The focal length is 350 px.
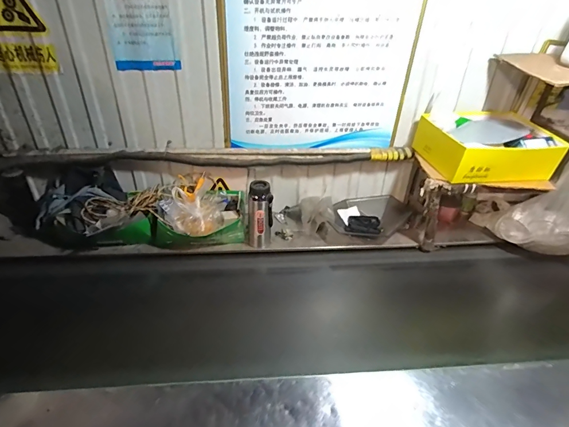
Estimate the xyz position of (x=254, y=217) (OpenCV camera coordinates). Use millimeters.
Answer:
(-108, 15, 1211)

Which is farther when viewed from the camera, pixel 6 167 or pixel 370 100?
pixel 6 167

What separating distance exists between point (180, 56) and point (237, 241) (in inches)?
26.74

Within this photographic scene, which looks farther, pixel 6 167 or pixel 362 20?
pixel 6 167

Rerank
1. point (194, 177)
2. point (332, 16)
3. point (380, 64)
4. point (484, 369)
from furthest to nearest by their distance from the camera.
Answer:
point (194, 177), point (380, 64), point (332, 16), point (484, 369)

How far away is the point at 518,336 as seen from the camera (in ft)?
4.518

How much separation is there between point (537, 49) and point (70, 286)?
1.792 m

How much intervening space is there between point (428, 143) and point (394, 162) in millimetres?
162

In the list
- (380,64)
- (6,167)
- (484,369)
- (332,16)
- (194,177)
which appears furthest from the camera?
(6,167)

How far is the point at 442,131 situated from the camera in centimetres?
115.3

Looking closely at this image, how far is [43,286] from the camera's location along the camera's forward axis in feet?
4.007

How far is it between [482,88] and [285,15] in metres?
0.718

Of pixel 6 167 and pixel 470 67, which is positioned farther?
pixel 6 167

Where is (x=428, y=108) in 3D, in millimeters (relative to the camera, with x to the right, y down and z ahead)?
(502, -367, 1264)

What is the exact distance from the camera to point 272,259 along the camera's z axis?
1.281 metres

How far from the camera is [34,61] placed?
1734 mm

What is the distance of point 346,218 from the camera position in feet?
4.579

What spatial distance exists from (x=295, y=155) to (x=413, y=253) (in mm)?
559

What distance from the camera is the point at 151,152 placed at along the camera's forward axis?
1.369m

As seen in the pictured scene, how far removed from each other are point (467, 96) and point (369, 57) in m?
0.393

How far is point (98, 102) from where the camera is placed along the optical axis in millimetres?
1357

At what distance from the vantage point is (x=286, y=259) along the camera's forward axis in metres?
1.285

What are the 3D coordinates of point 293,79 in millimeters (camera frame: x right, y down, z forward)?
(28, -446, 1166)
